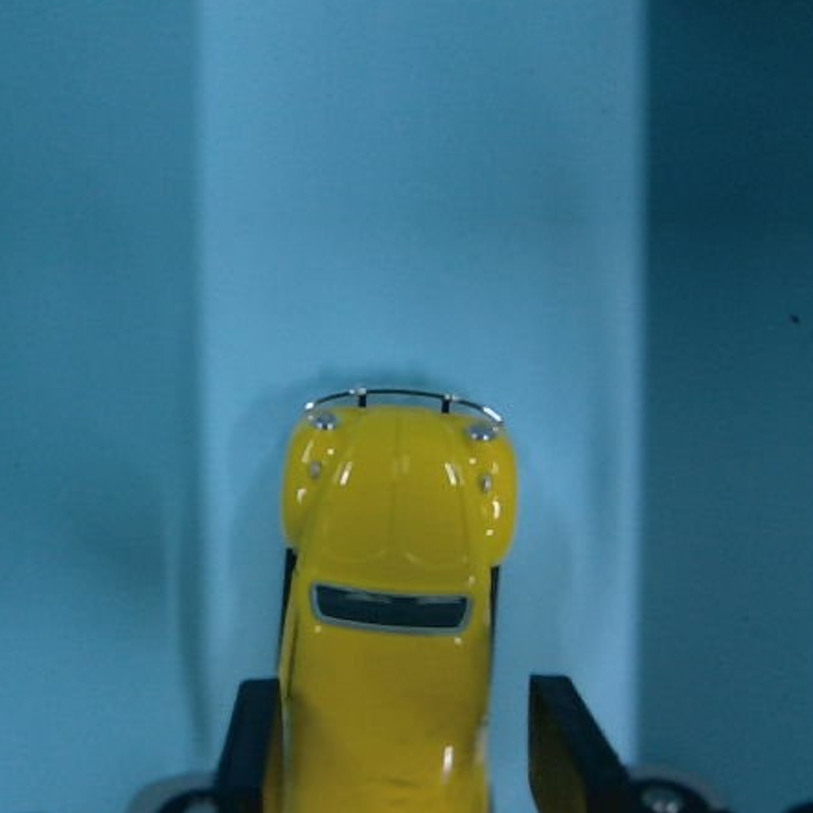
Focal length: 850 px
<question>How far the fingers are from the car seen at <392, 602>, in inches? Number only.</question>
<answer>1.0</answer>
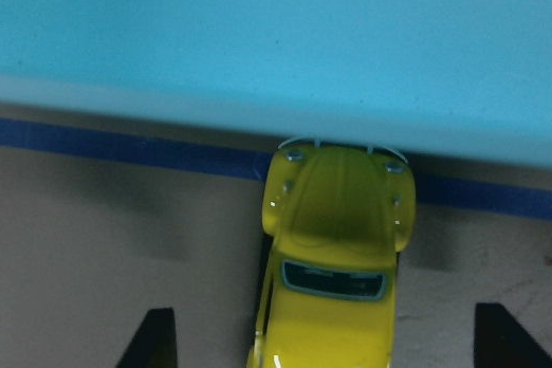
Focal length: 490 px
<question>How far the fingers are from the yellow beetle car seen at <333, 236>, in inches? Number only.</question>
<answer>1.4</answer>
